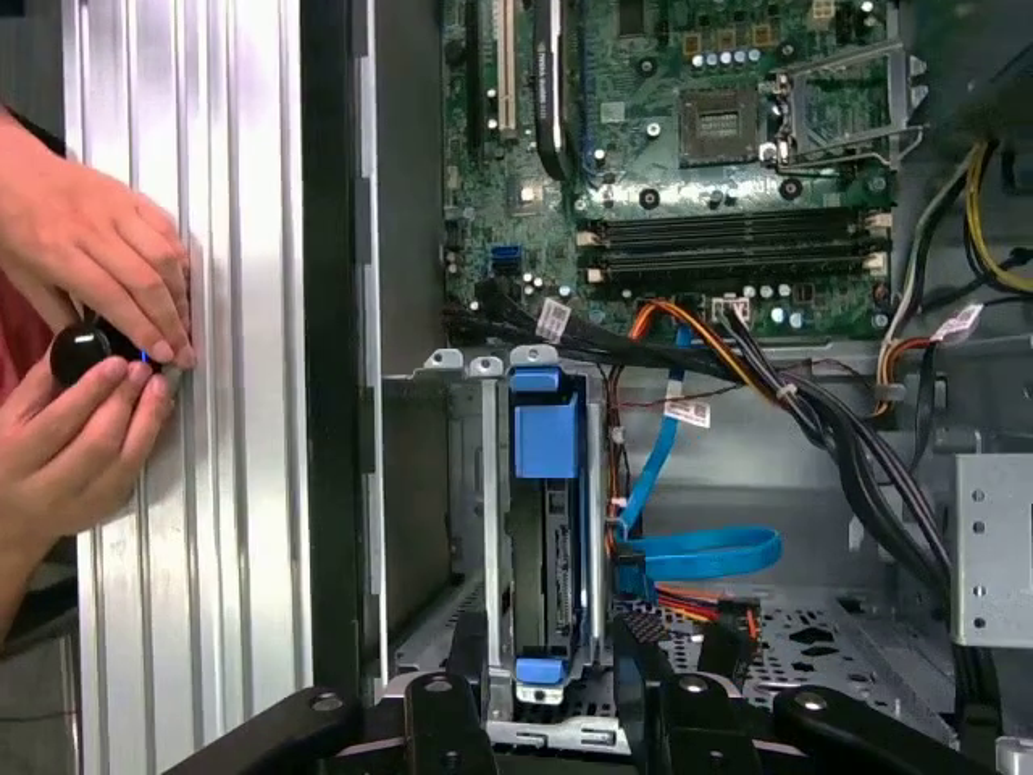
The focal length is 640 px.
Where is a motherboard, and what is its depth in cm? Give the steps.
Position in the image: (698, 154)
Endpoints: (444, 170), (894, 170)
Size in the image = 894 - 444 = 450 px
Real size: about 24.7 cm
Depth = focal length * real size / size in the image = 640 * 24.7 / 450 = 35.1 cm
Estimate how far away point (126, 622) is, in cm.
45.9
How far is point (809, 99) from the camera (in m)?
0.343
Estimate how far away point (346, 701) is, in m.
0.105
